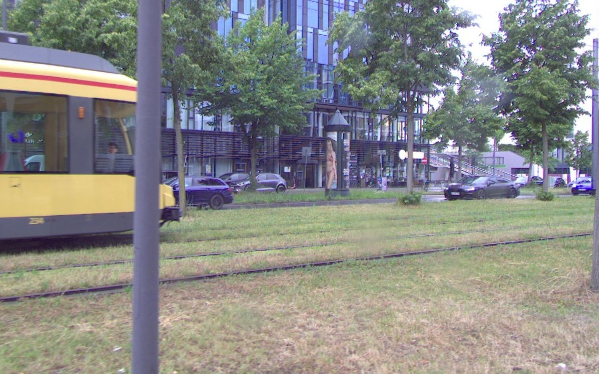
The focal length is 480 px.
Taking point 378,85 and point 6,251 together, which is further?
point 378,85

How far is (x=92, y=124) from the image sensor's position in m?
10.0

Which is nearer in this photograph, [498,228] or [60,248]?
[60,248]

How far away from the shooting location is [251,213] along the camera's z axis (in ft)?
48.8

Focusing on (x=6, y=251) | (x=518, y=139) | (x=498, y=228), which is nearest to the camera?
(x=6, y=251)

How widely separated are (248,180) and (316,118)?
72.4ft

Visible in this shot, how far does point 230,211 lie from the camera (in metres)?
15.3

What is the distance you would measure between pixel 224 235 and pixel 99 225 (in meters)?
2.55

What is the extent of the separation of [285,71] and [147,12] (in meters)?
26.9

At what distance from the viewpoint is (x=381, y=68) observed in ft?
72.1

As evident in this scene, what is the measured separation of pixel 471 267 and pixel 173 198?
5150 mm

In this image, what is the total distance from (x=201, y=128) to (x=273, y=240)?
3443 cm

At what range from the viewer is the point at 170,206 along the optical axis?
886 centimetres

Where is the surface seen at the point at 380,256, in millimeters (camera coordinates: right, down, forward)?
(1253, 1048, 7874)

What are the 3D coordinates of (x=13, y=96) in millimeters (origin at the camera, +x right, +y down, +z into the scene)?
(-4476, -1364, 7077)

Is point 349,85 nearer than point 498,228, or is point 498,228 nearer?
point 498,228

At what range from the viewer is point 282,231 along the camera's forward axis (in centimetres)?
1021

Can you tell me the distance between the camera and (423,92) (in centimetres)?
1999

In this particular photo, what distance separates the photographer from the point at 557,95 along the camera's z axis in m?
26.0

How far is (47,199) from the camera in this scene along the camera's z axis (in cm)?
738

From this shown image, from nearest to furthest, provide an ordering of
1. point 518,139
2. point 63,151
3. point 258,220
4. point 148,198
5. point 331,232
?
point 148,198
point 63,151
point 331,232
point 258,220
point 518,139

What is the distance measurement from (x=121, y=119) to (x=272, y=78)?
72.0 feet

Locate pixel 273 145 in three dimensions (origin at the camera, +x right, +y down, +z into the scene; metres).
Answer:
(-2.67, -3.99, 47.39)
